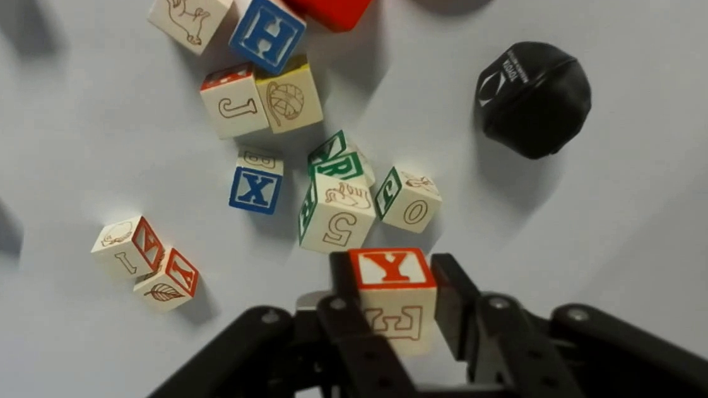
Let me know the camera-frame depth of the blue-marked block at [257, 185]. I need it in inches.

11.0 in.

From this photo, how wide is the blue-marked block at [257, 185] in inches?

1.1 in.

